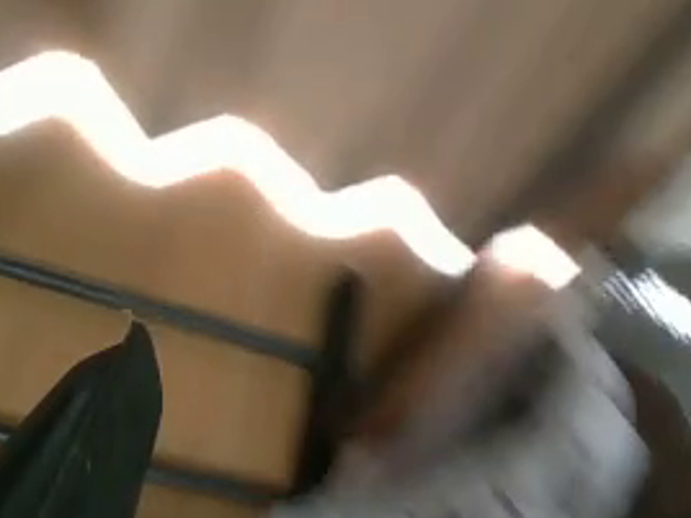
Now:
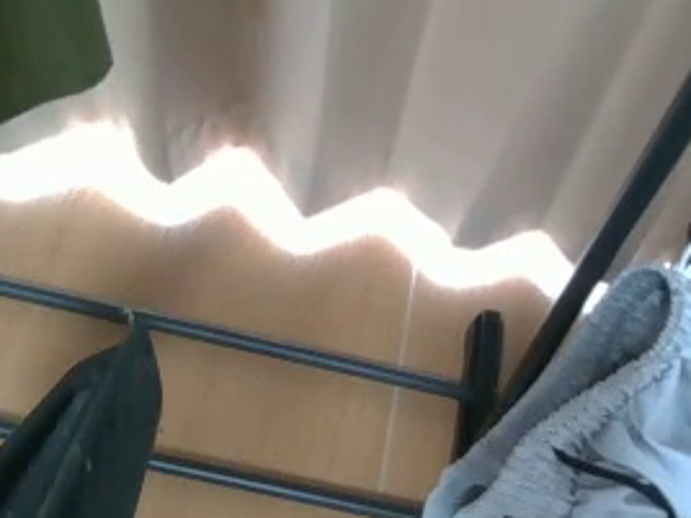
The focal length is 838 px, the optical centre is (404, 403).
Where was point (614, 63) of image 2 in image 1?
[521, 25]
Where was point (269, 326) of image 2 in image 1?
[102, 267]
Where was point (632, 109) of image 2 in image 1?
[532, 78]
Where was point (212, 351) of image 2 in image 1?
[31, 294]
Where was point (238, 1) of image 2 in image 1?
out of view
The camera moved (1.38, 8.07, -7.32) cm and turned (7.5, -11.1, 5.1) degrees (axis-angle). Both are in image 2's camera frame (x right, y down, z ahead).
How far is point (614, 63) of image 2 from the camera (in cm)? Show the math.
Match in image 1: (521, 25)
Lens distortion: small
Corrected for the turn = (521, 25) rotated by (-7.5, 11.1, -5.1) degrees = (653, 122)
Parallax in y = 122 - 63 = 59 px
Pixels from centre = 122 - 403 = -281 px
Depth = (focal length * move down - pixels from centre * move ahead) / parallax = (838 * 8.07 - (-281) * (-7.32)) / 59 = (6762.66 - 2056.92) / 59 = 4705.74 / 59 = 79.8 cm
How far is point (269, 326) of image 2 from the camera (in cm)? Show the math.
Match in image 1: (102, 267)
Lens distortion: small
Corrected for the turn = (102, 267) rotated by (-7.5, 11.1, -5.1) degrees = (272, 401)
Parallax in y = 401 - 326 = 75 px
Pixels from centre = 401 - 403 = -2 px
Depth = (focal length * move down - pixels from centre * move ahead) / parallax = (838 * 8.07 - (-2) * (-7.32)) / 75 = (6762.66 - 14.64) / 75 = 6748.02 / 75 = 90.0 cm
